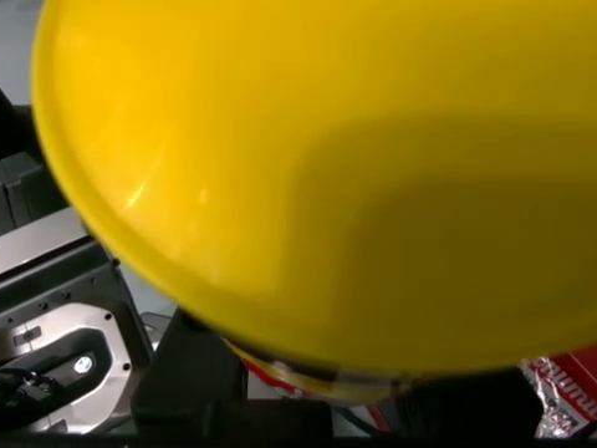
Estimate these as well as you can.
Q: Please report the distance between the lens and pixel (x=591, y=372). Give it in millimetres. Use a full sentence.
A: Looking through the camera, pixel (x=591, y=372) is about 537 mm away.
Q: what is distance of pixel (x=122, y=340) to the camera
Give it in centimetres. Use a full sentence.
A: The range from the camera to pixel (x=122, y=340) is 41 cm.
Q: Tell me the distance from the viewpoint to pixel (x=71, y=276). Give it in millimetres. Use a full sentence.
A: The distance between the lens and pixel (x=71, y=276) is 449 mm.
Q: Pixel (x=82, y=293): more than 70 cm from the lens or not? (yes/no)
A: No
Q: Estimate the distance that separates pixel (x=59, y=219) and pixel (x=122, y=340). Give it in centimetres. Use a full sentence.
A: The 3D distance between pixel (x=59, y=219) and pixel (x=122, y=340) comes to 16 cm.
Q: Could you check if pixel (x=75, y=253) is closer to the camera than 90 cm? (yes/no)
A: Yes
